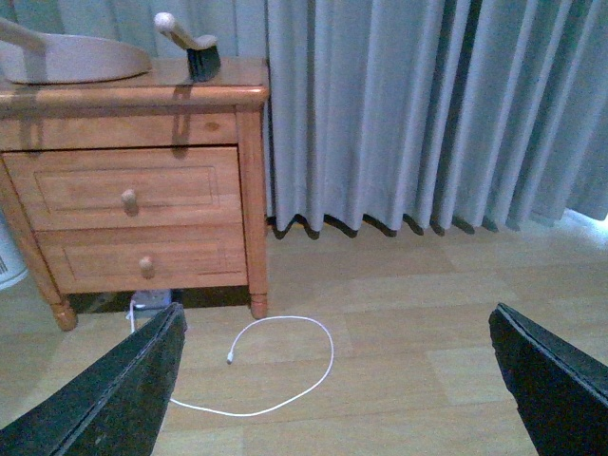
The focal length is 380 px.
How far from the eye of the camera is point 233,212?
2.335 ft

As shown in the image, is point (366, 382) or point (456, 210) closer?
point (366, 382)

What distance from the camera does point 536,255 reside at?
115.8 centimetres

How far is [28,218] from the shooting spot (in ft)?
2.254

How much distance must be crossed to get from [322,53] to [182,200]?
0.459 m

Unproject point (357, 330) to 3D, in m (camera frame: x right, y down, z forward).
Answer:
(0.127, 0.232, 0.896)

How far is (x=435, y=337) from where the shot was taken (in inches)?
34.76

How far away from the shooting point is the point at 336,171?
1.004 meters

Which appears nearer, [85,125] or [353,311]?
[85,125]

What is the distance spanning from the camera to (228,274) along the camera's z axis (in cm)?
77.8

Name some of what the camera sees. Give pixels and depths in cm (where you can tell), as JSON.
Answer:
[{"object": "brush", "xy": [195, 48], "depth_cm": 59.9}, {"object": "white cable", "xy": [332, 359]}, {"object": "dustpan", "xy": [66, 57], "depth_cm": 57.1}]

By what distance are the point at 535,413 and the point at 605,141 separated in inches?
48.97

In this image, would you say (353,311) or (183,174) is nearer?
(183,174)

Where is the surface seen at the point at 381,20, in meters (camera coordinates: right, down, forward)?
(0.176, -0.483, 0.855)

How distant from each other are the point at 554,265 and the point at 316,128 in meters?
0.828

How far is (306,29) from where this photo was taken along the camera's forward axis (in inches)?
33.87

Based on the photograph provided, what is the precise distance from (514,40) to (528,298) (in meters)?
0.647

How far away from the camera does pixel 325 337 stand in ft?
2.820
